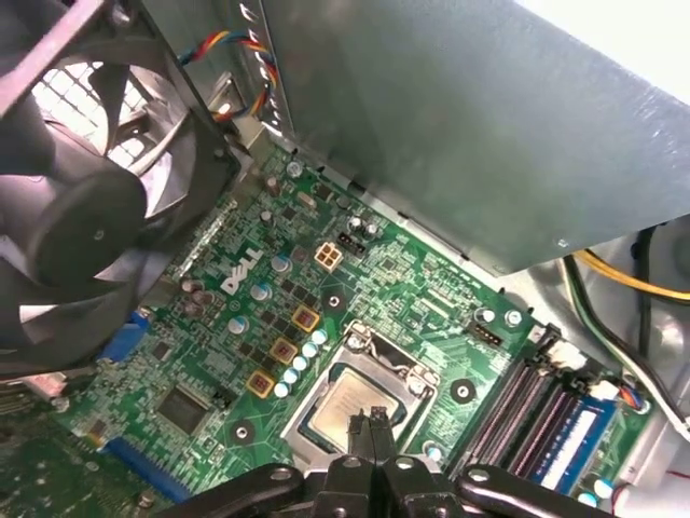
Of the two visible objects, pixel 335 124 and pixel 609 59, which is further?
pixel 335 124

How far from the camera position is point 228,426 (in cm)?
20.4

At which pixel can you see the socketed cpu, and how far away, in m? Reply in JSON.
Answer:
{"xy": [342, 400], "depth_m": 0.200}

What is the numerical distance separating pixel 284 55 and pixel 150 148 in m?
0.059

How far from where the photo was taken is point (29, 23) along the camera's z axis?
0.080 metres

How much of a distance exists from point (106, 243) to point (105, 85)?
0.045 meters

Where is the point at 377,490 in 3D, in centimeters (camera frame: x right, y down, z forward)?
(0.8, 5.5, 10.4)

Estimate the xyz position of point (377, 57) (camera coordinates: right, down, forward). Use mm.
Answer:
(9, -59, 122)

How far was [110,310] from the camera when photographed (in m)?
0.154

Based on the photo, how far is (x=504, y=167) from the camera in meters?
0.131

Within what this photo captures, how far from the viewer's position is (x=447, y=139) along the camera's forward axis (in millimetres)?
137

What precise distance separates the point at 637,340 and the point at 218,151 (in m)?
0.224

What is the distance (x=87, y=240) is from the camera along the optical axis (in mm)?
116

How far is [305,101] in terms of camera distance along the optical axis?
0.587ft

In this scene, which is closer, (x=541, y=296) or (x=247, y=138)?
(x=247, y=138)

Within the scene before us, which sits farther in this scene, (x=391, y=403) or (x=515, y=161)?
(x=391, y=403)

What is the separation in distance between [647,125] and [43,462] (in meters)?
0.216

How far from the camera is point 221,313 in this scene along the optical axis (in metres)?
0.212
